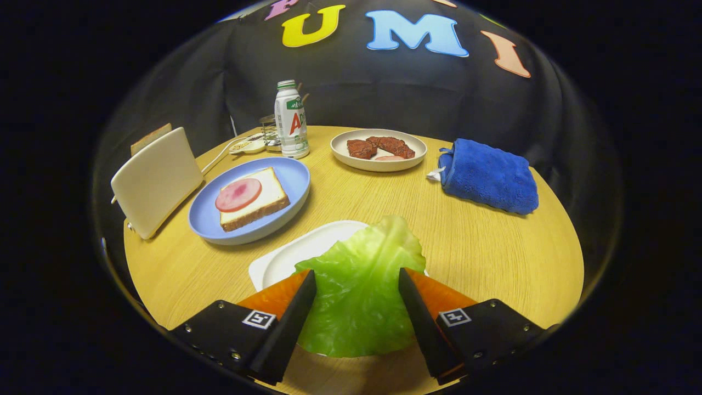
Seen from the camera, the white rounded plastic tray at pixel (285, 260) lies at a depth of 7 inches.
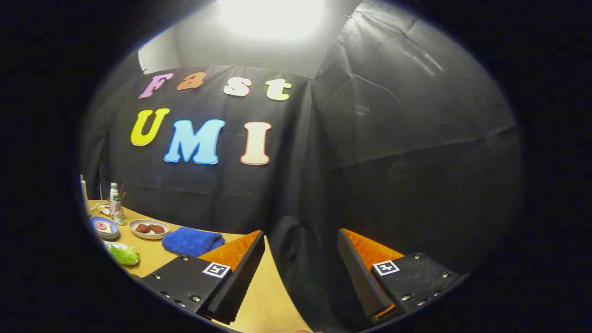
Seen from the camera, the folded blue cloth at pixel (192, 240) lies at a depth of 13 inches.
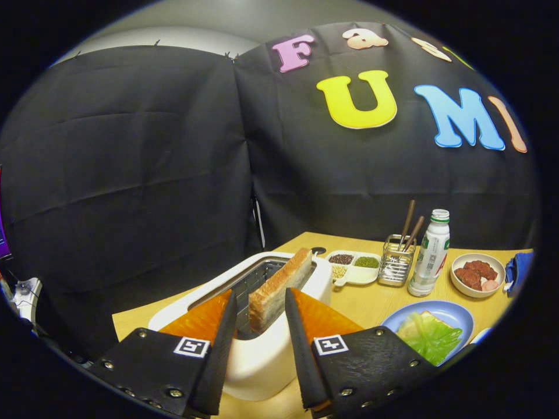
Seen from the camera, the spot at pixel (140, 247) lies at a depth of 23 inches.
